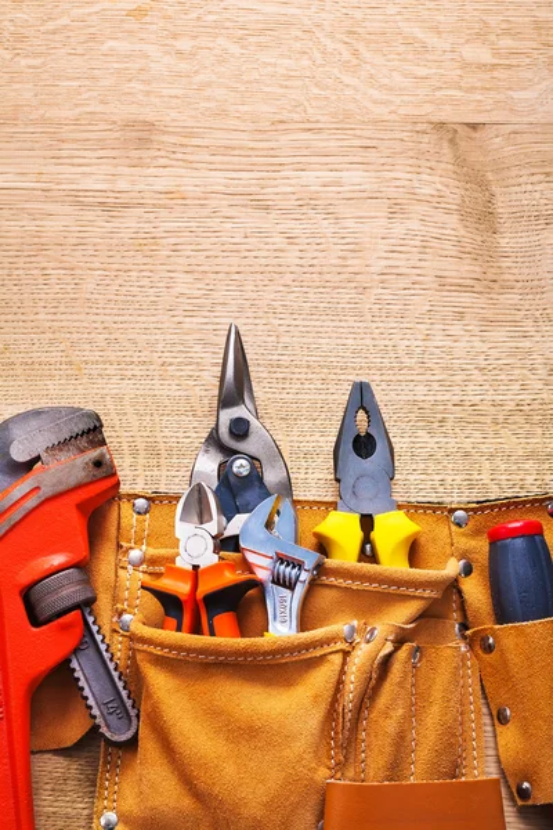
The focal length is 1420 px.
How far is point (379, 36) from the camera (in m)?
0.741
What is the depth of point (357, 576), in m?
0.637
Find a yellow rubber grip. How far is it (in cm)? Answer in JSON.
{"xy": [393, 538], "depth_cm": 64.1}
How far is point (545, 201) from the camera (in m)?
0.724
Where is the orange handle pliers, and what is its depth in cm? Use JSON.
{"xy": [201, 573], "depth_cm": 61.9}
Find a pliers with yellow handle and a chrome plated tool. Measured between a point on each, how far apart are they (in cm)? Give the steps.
Pliers with yellow handle: at (365, 489), depth ≈ 65.4 cm
Chrome plated tool: at (238, 448), depth ≈ 66.0 cm
Difference across the image ≈ 6.1 cm
Depth difference = 66.0 - 65.4 = 0.6 cm
Straight-line distance = √(difference across the image² + depth difference²) = √(6.1² + 0.6²) = 6.1 cm
